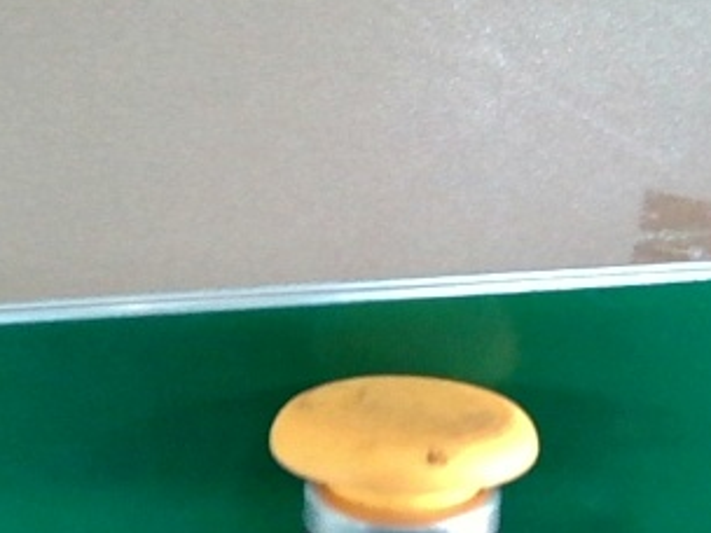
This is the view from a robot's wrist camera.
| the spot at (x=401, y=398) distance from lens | 145 millimeters |
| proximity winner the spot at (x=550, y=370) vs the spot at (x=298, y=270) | the spot at (x=550, y=370) |
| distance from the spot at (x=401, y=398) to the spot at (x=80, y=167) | 122 millimeters |
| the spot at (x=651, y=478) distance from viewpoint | 149 millimeters |
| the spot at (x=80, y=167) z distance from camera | 232 millimeters |
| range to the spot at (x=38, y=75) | 231 millimeters |
